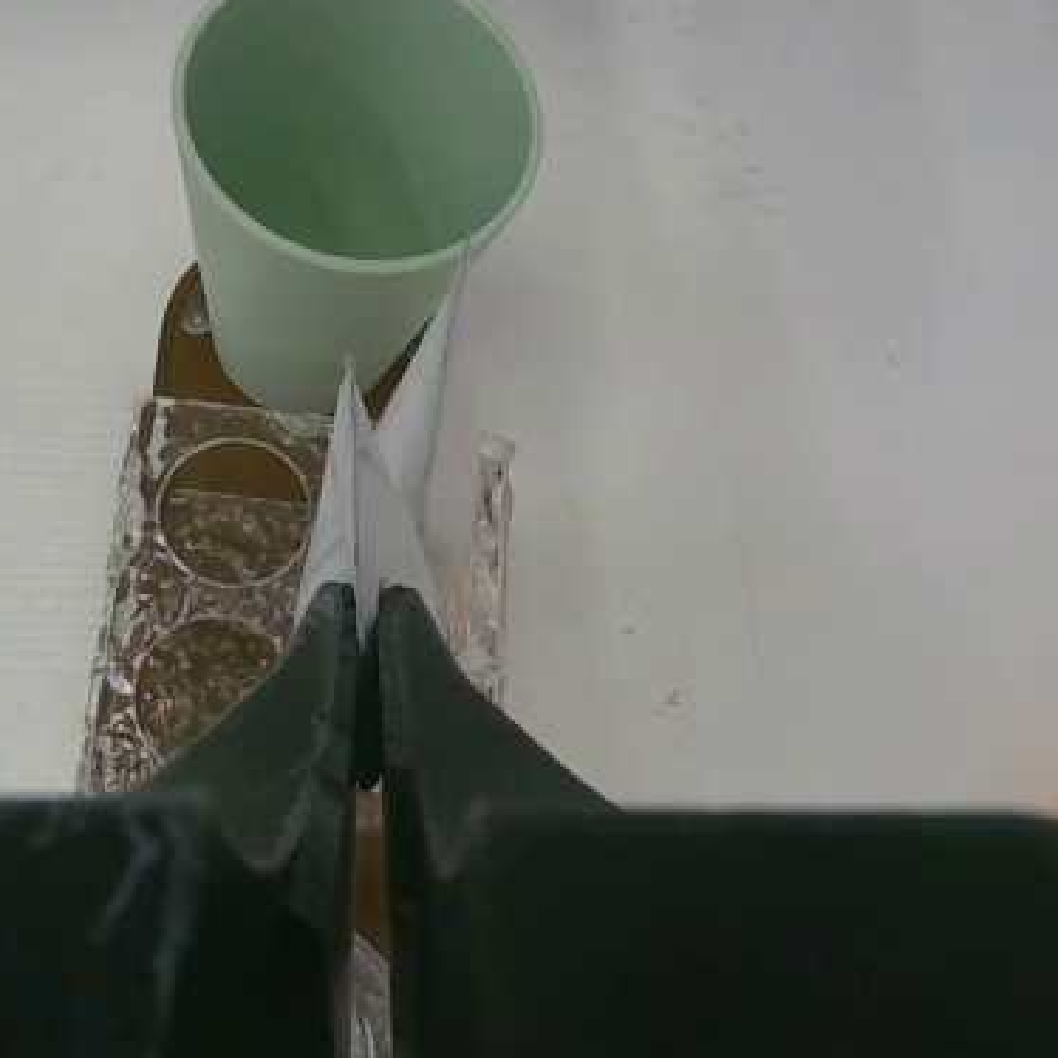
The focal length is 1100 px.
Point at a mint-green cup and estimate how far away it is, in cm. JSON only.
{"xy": [357, 114], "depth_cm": 31.5}
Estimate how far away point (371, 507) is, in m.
0.16
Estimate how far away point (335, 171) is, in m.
0.34
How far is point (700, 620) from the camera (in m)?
0.40
